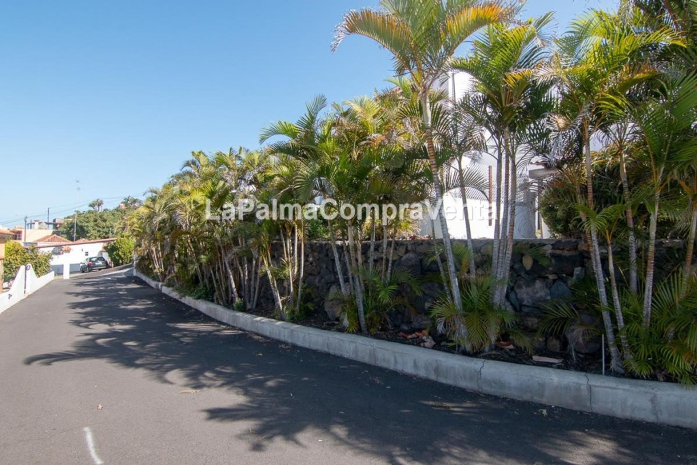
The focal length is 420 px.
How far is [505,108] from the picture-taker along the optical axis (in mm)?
5219

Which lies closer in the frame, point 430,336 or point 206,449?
point 206,449

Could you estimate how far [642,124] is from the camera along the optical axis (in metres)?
4.20

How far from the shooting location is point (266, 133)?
7770 millimetres

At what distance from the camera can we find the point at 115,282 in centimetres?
2353

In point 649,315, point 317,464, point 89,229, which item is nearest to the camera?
point 317,464

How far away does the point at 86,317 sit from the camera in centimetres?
1102

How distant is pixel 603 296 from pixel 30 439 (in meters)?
5.98

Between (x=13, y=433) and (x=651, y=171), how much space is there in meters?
7.05

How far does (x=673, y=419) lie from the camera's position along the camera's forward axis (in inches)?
154

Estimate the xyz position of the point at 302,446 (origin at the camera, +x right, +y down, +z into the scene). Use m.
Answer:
(-0.41, 1.88, 3.67)

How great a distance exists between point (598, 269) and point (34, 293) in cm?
2150

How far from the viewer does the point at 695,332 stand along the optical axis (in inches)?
156

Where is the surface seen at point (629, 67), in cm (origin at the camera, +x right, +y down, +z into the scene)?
(303, -177, 449)

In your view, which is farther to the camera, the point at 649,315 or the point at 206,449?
the point at 649,315

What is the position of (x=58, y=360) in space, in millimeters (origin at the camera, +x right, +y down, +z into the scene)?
(-4651, 2044, 6695)

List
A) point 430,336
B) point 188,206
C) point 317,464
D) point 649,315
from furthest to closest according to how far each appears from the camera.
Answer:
point 188,206 > point 430,336 > point 649,315 > point 317,464

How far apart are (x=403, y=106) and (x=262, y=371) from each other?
4.34 metres

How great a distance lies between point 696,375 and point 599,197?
241 centimetres

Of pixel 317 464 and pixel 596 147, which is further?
pixel 596 147

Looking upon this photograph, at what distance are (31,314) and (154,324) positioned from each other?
5.08 m

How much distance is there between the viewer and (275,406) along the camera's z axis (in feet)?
15.0

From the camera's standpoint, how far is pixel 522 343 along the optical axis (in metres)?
5.43
